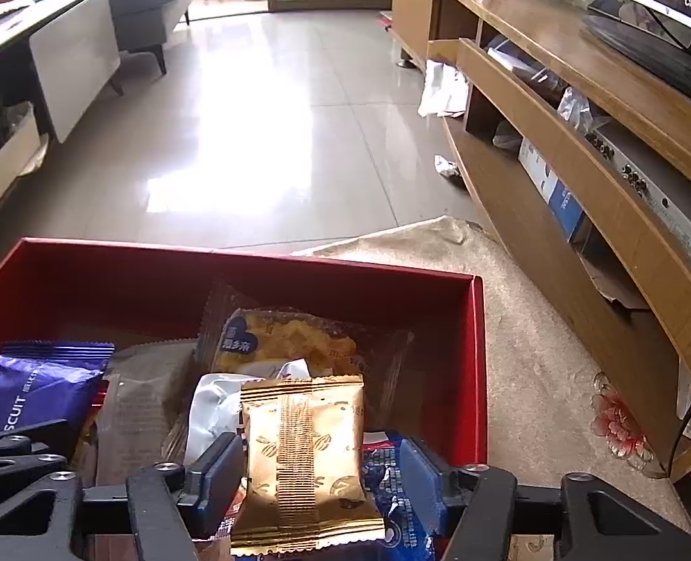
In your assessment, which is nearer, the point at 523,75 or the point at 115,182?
the point at 523,75

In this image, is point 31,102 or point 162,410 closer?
point 162,410

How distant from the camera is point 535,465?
0.229 m

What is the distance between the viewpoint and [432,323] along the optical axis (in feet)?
0.802

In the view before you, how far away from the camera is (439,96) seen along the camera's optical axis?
3.047 ft

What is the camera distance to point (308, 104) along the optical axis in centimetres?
123.9

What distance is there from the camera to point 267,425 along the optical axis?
0.562 feet

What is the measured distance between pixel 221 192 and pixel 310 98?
20.17 inches

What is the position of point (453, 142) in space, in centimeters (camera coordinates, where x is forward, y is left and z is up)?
(81.5, -19.2, 24.8)

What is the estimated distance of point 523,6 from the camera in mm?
671

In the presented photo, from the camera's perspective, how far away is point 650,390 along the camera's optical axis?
44.7 cm

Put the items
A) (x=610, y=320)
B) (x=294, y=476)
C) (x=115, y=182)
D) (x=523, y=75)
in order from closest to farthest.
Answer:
(x=294, y=476) → (x=610, y=320) → (x=523, y=75) → (x=115, y=182)

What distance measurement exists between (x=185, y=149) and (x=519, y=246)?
792mm

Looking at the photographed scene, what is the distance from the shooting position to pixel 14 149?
28.50 inches

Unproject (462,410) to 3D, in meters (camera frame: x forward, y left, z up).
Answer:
(0.199, -0.051, -0.055)

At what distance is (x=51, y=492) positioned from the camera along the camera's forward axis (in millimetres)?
73

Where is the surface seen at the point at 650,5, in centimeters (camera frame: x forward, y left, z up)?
(51.2, -44.7, 41.9)

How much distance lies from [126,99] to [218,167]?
635 mm

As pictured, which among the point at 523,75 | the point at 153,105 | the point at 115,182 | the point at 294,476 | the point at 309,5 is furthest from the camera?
the point at 309,5

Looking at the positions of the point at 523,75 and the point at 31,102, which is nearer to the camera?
the point at 523,75

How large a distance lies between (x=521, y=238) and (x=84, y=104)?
105.6 cm

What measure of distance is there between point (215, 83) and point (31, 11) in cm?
63.3

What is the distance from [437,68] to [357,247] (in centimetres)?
76.1
